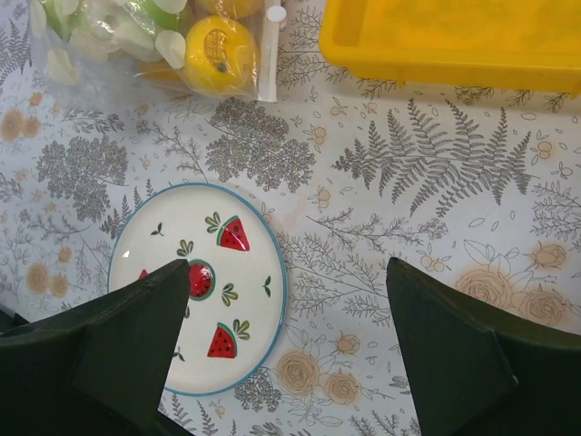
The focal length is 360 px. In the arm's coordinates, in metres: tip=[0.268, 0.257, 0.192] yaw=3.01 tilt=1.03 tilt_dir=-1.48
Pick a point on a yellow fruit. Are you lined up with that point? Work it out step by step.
Yellow fruit: pixel (219, 54)
Where the gripper would land, going straight down: (361, 266)
Gap right in the image ≈ -0.088 m
Gap up in the image ≈ 0.162 m
Image right, in the arm's axes = (cos(yaw), sin(yaw)) = (cos(3.01), sin(3.01)) = (-0.991, 0.131)
Image up, in the arm's axes = (-sin(yaw), cos(yaw)) = (-0.131, -0.991)
Move = gap right × image right + gap up × image up = -0.088 × (-0.991, 0.131) + 0.162 × (-0.131, -0.991) = (0.066, -0.172) m
New position = tip + move = (0.268, 0.257) + (0.066, -0.172) = (0.334, 0.085) m
Distance to move = √(0.066² + (-0.172)²) = 0.184 m
Lined up (within 0.02 m)? 0.184 ≥ 0.02, so no
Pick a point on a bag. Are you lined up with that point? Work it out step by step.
Bag: pixel (119, 46)
Where the gripper would land, going straight down: (361, 266)
Gap right in the image ≈ -0.172 m
Gap up in the image ≈ 0.177 m
Image right, in the arm's axes = (cos(yaw), sin(yaw)) = (cos(3.01), sin(3.01)) = (-0.991, 0.131)
Image up, in the arm's axes = (-sin(yaw), cos(yaw)) = (-0.131, -0.991)
Move = gap right × image right + gap up × image up = -0.172 × (-0.991, 0.131) + 0.177 × (-0.131, -0.991) = (0.147, -0.198) m
New position = tip + move = (0.268, 0.257) + (0.147, -0.198) = (0.415, 0.059) m
Distance to move = √(0.147² + (-0.198)²) = 0.247 m
Lined up (within 0.02 m)? 0.247 ≥ 0.02, so no
